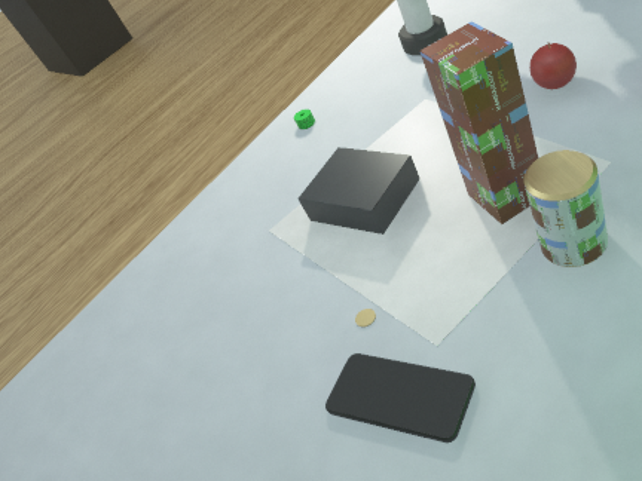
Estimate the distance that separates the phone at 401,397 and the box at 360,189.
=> I get 29.3 cm.
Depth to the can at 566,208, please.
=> Roughly 62.8 cm from the viewpoint.
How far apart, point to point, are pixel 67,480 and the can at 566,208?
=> About 60.3 cm apart.
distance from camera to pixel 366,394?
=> The depth is 68.3 cm.
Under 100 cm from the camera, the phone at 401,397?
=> Yes
